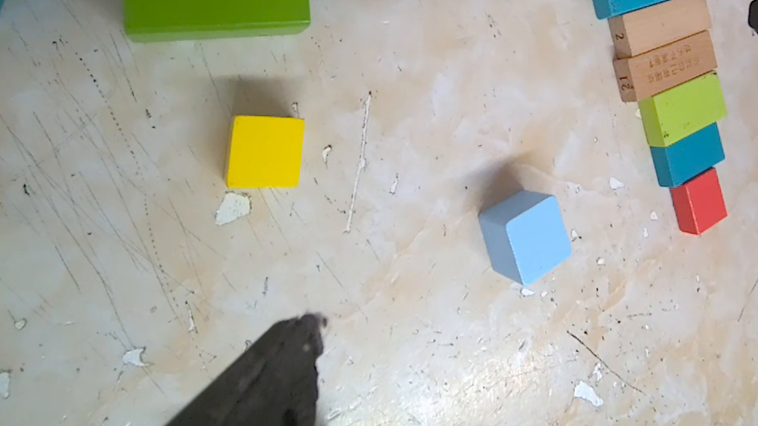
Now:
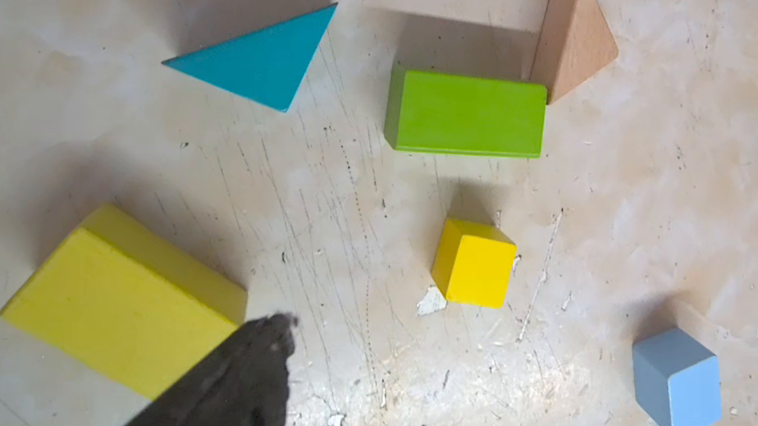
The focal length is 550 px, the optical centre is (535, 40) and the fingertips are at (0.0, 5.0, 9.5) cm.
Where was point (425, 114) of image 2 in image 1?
out of view
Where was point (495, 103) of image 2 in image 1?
out of view
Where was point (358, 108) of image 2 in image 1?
[93, 15]
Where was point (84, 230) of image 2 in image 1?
out of view
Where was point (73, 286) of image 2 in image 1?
out of view
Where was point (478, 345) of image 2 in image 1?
[298, 244]
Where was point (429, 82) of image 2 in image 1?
out of view
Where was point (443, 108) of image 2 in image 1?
out of view
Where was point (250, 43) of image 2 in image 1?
out of view
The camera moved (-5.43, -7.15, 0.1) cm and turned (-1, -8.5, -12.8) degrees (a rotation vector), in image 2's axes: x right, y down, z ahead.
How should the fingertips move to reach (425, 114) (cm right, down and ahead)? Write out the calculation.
Same point in image 1: out of view, so can't triangulate
Depth by eye ~ 20.8 cm
Right of the camera ~ -4.2 cm
Down from the camera ~ 2.6 cm
Offset = (right, down, depth) - fingertips = (-4.2, 2.6, 20.8) - (0.0, 5.0, 9.5) = (-4.2, -2.4, 11.3) cm
Between the fingers? no
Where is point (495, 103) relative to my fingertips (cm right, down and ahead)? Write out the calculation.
Same point in image 1: out of view, so can't triangulate
Depth by eye ~ 22.0 cm
Right of the camera = (x - centre x) * depth / focal length = (495 - 535) * 22.0 / 550 = -1.6 cm
Down from the camera = (y - centre y) * depth / focal length = (103 - 40) * 22.0 / 550 = 2.5 cm
Offset = (right, down, depth) - fingertips = (-1.6, 2.5, 22.0) - (0.0, 5.0, 9.5) = (-1.6, -2.5, 12.5) cm
Between the fingers? no
